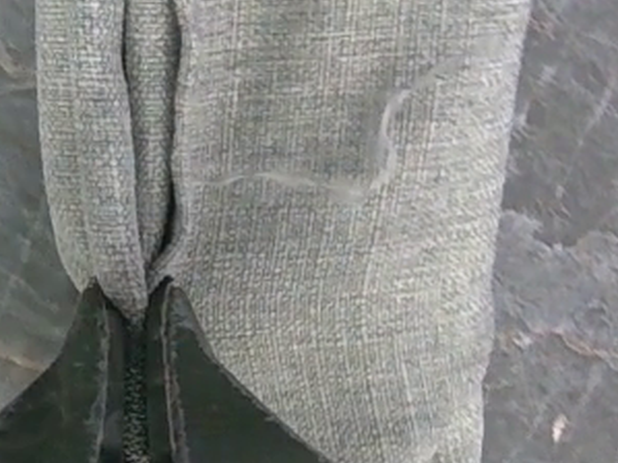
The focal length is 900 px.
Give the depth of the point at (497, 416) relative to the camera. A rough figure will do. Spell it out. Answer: Twenty centimetres
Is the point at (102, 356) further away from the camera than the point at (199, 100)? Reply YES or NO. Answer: NO
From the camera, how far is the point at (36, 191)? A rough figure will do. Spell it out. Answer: Fifteen centimetres
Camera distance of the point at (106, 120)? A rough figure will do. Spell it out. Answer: Fourteen centimetres
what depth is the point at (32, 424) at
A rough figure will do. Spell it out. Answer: Nine centimetres
